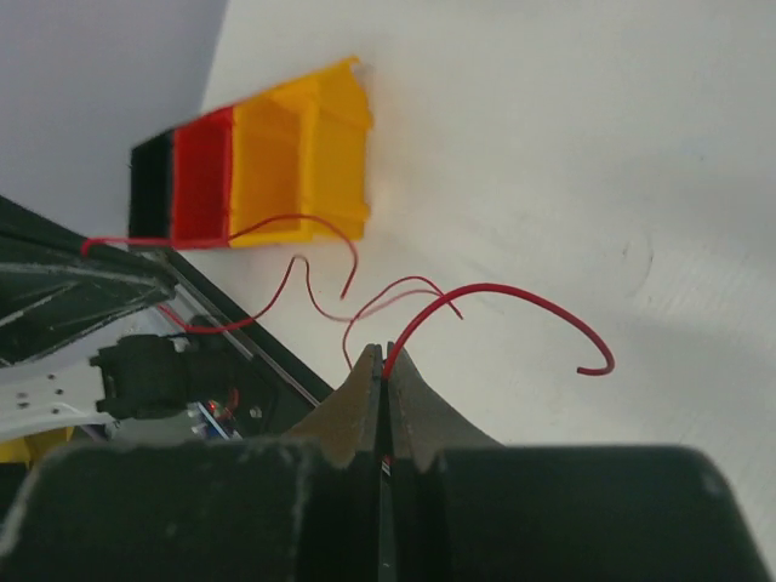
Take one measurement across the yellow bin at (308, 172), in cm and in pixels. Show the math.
Actual span ≈ 13.8 cm
Opposite edges: (233, 144), (365, 148)
Span in the image = √((365 - 233)² + (148 - 144)²) = 132 px
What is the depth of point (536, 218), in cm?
36.8
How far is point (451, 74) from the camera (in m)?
0.420
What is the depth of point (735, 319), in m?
0.290
